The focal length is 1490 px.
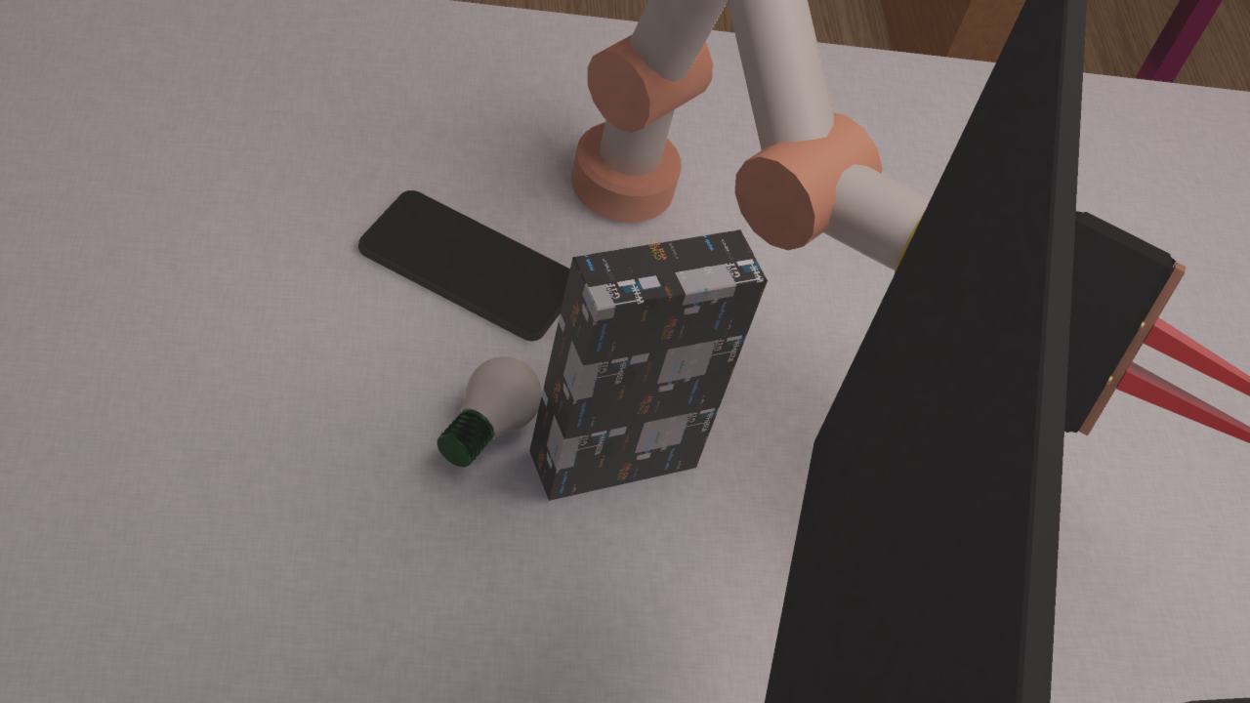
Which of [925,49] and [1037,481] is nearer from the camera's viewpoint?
[1037,481]

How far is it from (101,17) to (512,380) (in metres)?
0.466

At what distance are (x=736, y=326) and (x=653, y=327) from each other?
5.6cm

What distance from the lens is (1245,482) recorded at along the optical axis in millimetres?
1031

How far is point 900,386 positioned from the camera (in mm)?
605

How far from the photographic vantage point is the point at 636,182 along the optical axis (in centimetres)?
105.8

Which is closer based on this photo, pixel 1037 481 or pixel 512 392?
pixel 1037 481

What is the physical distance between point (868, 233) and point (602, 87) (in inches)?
10.06

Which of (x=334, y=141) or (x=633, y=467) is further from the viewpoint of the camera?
(x=334, y=141)

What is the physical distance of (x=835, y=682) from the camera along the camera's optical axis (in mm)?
556

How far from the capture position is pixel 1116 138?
1241 millimetres

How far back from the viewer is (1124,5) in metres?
2.488

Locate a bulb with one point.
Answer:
(491, 408)

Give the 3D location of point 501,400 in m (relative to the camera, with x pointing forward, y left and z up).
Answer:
(0.912, 0.076, -0.030)

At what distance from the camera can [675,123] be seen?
3.794 ft

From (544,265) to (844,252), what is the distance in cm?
22.9

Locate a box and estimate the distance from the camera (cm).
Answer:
[643, 360], 83.3 cm

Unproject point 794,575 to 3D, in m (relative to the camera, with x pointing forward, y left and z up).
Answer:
(0.743, -0.084, -0.112)

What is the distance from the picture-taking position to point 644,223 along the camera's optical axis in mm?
1084
